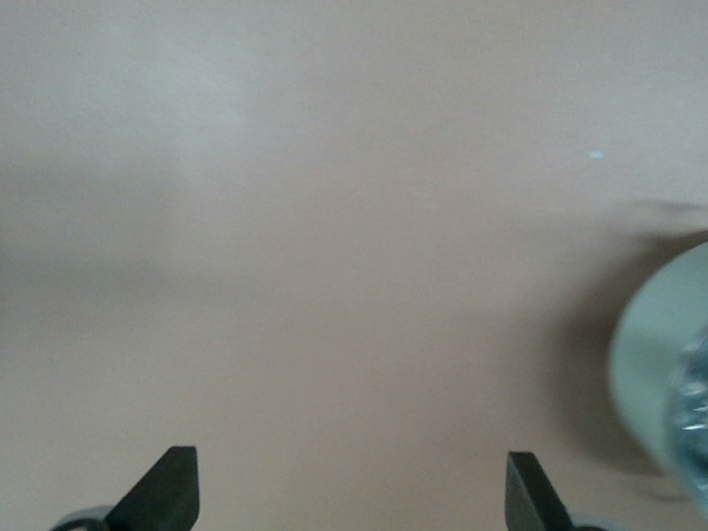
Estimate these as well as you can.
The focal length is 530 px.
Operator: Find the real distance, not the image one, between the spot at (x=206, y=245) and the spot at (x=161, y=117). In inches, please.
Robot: 5.1 in.
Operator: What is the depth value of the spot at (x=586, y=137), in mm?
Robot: 481 mm.
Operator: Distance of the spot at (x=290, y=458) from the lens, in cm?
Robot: 58.0 cm.
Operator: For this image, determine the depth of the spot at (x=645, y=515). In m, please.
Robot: 0.549 m.
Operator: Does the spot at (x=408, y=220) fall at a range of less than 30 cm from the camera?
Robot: No.
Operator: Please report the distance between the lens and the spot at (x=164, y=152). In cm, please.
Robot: 52.6 cm.
